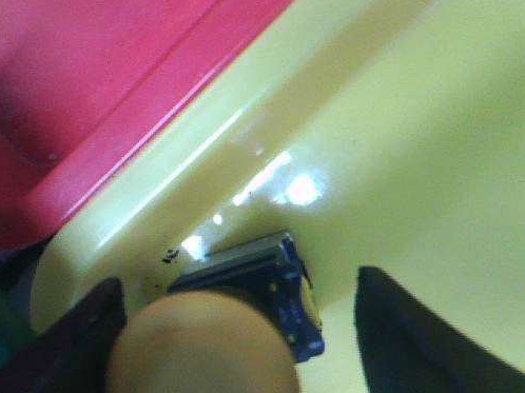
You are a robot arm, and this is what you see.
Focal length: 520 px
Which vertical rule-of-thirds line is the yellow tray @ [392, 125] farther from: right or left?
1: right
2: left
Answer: 2: left
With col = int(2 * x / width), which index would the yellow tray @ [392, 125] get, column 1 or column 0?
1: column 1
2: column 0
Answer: 1: column 1
